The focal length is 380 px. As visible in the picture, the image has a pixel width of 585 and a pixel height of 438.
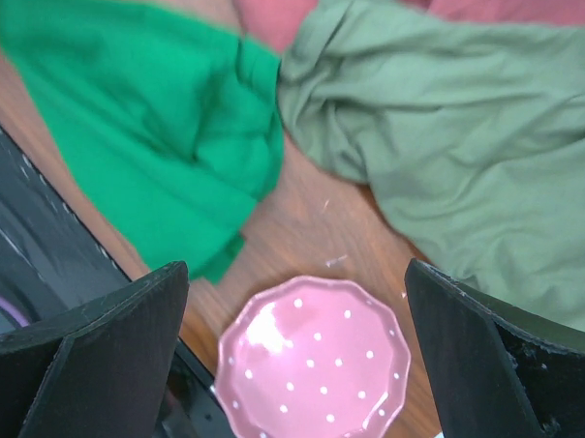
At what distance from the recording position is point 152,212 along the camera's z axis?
1.072 feet

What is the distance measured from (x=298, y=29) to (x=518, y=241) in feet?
0.879

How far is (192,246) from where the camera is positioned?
0.334 metres

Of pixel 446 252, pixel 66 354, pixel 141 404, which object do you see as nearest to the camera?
pixel 66 354

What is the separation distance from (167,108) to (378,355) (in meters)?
0.312

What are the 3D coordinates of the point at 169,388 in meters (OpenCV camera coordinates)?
(-0.108, 0.150, 0.335)

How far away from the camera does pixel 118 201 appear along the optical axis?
327mm

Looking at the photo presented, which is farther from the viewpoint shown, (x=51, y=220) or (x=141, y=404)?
(x=51, y=220)

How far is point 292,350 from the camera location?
1.274 feet

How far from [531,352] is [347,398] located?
0.365m

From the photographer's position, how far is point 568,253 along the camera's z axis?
0.307 meters

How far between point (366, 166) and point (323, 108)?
0.070 metres

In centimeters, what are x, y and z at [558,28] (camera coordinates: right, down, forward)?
(20.9, -15.0, 29.4)

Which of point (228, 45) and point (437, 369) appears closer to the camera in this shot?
point (437, 369)

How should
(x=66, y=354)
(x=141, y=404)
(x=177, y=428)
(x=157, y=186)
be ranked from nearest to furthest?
(x=66, y=354), (x=141, y=404), (x=177, y=428), (x=157, y=186)

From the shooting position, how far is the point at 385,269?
403 mm

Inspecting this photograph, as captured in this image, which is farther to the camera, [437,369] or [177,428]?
[177,428]

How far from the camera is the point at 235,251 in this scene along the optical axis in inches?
15.20

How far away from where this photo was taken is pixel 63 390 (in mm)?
72

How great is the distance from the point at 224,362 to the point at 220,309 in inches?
2.02

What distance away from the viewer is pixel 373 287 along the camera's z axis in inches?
15.86

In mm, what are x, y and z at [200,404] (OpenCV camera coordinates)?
(-92, 187, 380)

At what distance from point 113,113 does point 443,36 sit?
0.895 feet
